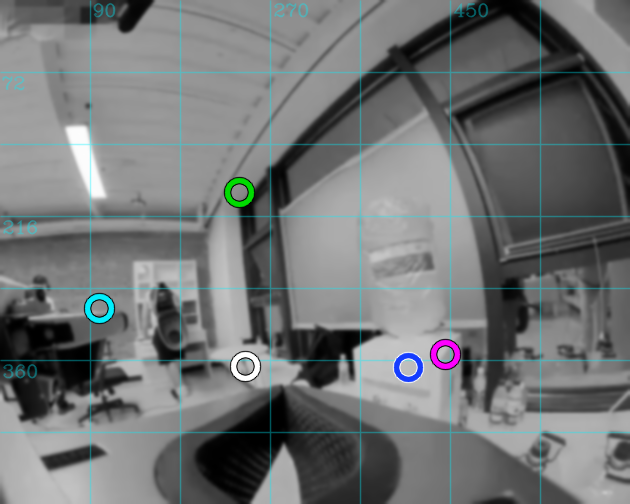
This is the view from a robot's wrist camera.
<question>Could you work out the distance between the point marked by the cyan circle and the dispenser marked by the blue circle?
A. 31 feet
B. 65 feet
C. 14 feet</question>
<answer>C</answer>
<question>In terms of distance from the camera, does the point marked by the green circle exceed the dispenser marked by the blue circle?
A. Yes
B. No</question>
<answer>A</answer>
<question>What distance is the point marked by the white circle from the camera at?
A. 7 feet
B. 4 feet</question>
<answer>A</answer>
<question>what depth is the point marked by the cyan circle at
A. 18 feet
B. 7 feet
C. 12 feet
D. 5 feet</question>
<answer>B</answer>
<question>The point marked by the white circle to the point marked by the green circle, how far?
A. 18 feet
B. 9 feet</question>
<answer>B</answer>
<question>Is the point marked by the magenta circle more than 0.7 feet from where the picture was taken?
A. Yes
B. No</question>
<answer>A</answer>
